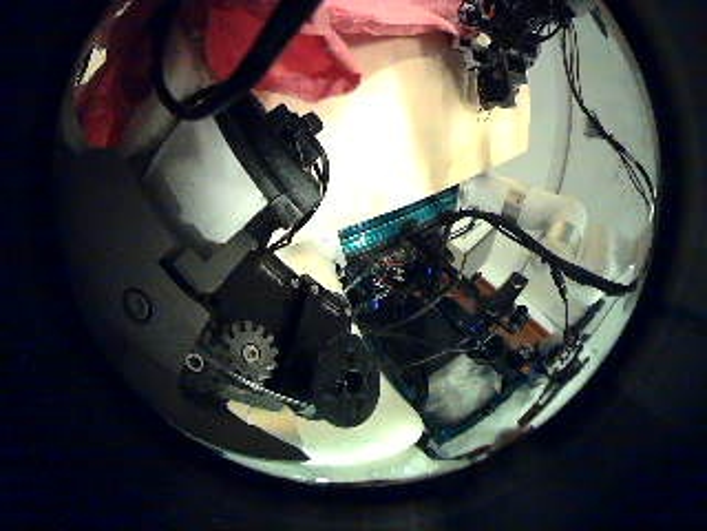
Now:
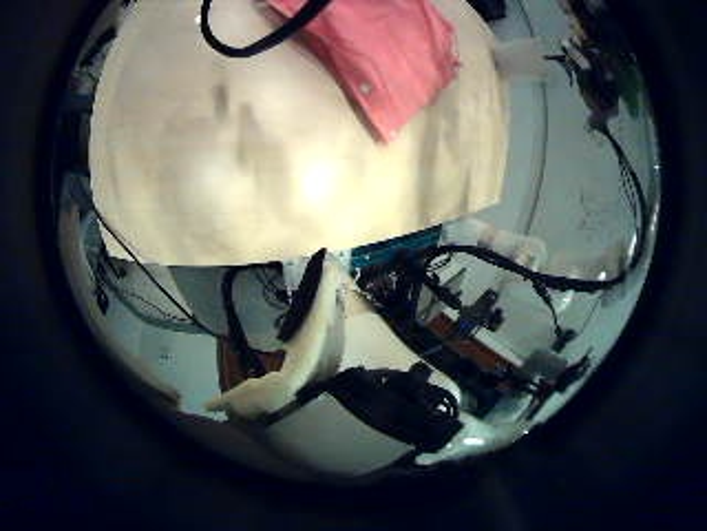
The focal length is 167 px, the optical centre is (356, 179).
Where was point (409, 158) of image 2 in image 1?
[384, 104]
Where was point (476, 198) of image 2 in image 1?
[498, 147]
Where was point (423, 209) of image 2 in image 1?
[422, 171]
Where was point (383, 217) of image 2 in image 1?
[362, 191]
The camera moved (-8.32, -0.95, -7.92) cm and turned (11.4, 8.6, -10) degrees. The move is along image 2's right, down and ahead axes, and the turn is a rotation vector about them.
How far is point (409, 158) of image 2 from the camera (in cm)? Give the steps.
Same point in image 1: (384, 104)
Lens distortion: small
Without the rotation = (384, 104) rotated by (-11.4, -8.6, 10) degrees = (367, 145)
Parallax in x = 367 − 409 = -42 px
Pixels from centre = 367 − 356 = 11 px
Depth = (focal length × move right − pixels from centre × move ahead) ÷ parallax = (167 × (-8.32) − 11 × (-7.92)) ÷ (-42) = (-1389.44 − (-87.12)) ÷ (-42) = -1302.32 ÷ (-42) = 31.0 cm
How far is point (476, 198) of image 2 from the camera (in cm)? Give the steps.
Same point in image 1: (498, 147)
Lens distortion: too large to triangulate
Depth by eye ≈ 48.4 cm
